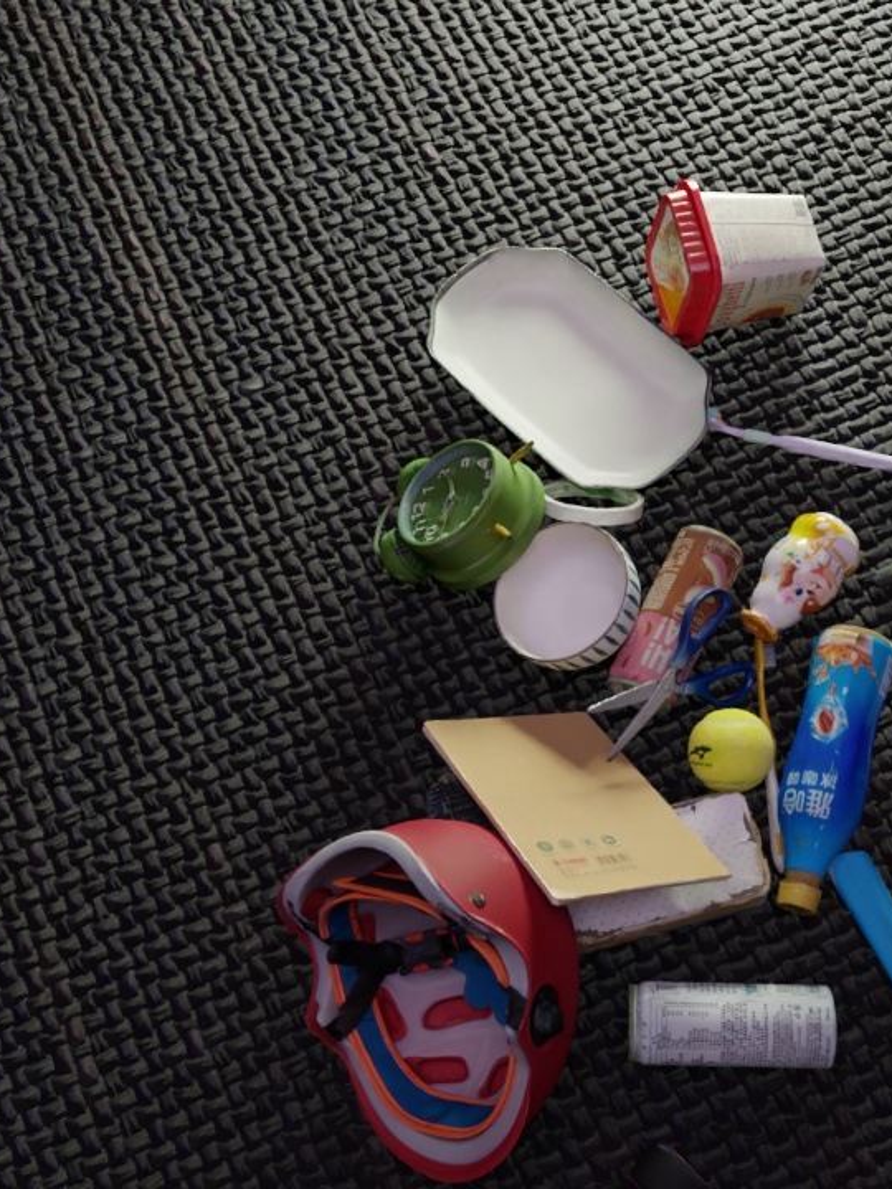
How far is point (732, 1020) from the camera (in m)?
1.06
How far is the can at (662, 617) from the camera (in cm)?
119.6
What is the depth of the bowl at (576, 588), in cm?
119.0
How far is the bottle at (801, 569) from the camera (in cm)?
120.2
